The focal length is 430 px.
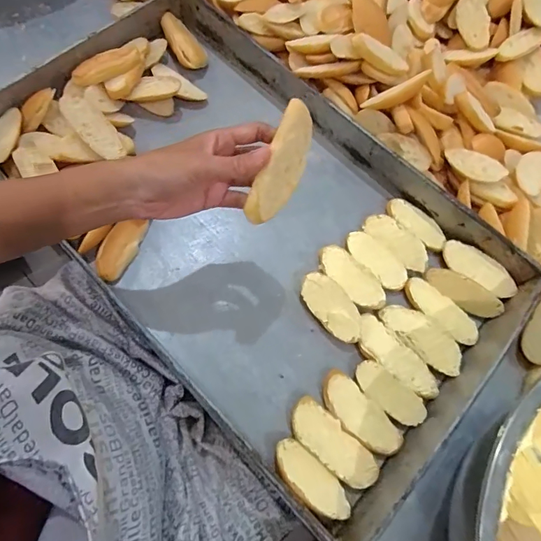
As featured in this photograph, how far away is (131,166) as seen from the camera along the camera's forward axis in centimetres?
33.1

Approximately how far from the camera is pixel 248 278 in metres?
0.514

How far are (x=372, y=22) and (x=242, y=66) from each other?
194mm

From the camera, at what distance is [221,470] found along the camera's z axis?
1.564ft

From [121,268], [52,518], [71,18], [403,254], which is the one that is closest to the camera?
[52,518]

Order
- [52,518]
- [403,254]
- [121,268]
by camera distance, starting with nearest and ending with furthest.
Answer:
[52,518] → [121,268] → [403,254]

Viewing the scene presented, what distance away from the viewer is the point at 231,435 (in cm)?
41.1

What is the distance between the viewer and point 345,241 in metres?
0.533

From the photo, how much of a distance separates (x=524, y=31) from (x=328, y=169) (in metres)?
0.397

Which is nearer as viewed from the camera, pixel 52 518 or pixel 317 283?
pixel 52 518

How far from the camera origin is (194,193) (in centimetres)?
35.4

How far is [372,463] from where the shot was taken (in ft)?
1.489

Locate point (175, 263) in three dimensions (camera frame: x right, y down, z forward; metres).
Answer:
(-0.115, -0.010, 0.504)

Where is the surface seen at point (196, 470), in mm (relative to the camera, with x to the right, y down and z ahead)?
(-78, 203, 463)

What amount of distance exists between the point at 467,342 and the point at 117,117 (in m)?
0.509

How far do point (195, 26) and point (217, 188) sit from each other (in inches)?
14.28

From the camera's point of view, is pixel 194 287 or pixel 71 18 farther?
pixel 71 18

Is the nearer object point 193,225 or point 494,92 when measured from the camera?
point 193,225

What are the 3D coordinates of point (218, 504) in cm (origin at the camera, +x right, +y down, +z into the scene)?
(-5.4, 22.8, 45.2)

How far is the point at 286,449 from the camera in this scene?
44.4 centimetres

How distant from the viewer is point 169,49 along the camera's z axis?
576 mm

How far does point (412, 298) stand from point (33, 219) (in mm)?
414

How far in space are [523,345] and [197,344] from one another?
0.378m
